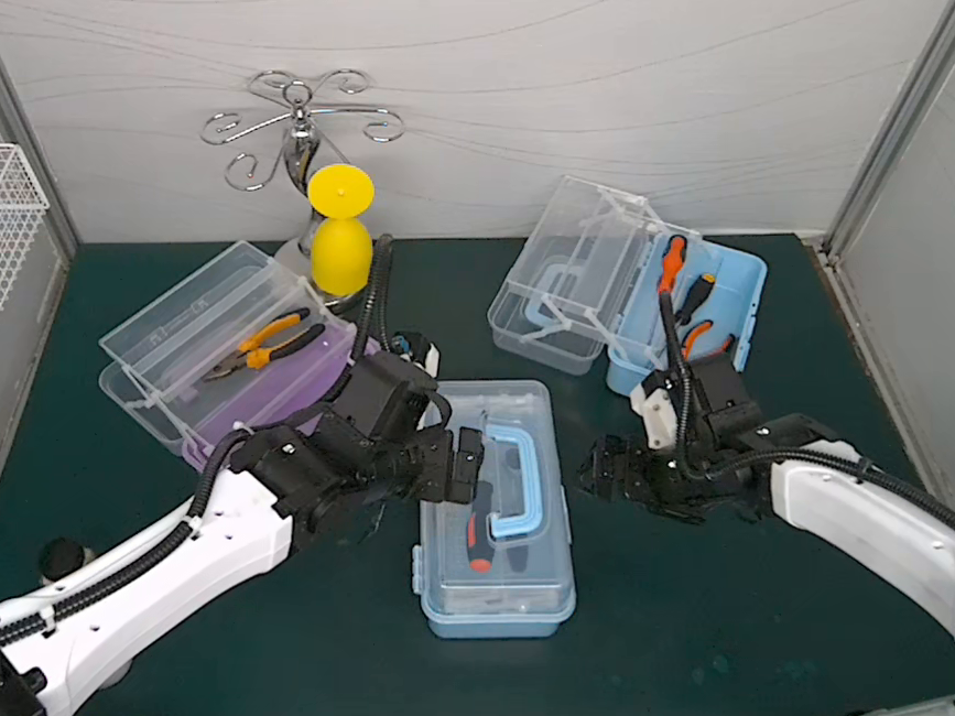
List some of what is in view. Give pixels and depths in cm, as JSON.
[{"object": "small blue toolbox clear lid", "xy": [570, 297], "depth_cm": 103.9}, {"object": "purple toolbox clear lid", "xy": [241, 325], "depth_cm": 99.8}, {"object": "silver hook stand", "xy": [290, 139], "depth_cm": 96.6}, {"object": "yellow plastic goblet", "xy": [343, 248], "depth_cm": 98.4}, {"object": "orange black pliers", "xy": [270, 343], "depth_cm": 99.4}]
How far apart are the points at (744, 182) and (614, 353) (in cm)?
37.6
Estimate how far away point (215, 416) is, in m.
0.95
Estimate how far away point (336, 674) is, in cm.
83.7
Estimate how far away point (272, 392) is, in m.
0.96
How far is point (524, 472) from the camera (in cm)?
85.2
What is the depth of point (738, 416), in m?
0.71
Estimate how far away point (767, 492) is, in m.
0.63
